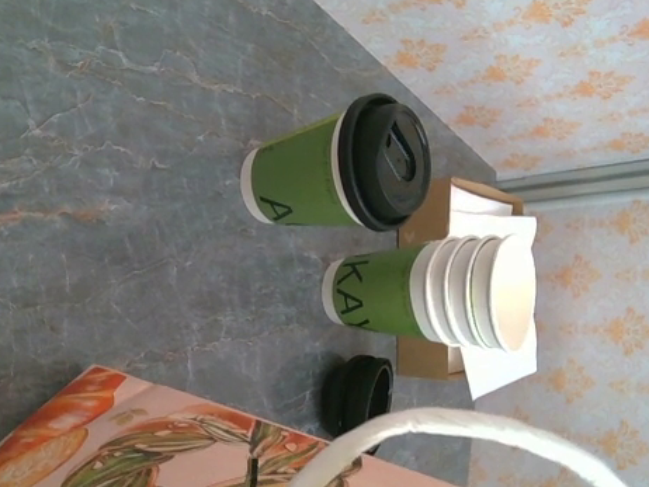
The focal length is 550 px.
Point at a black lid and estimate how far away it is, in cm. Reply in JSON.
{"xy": [384, 148], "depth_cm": 33.8}
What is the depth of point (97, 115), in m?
0.337
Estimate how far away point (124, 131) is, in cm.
35.0
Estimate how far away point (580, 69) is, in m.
0.530
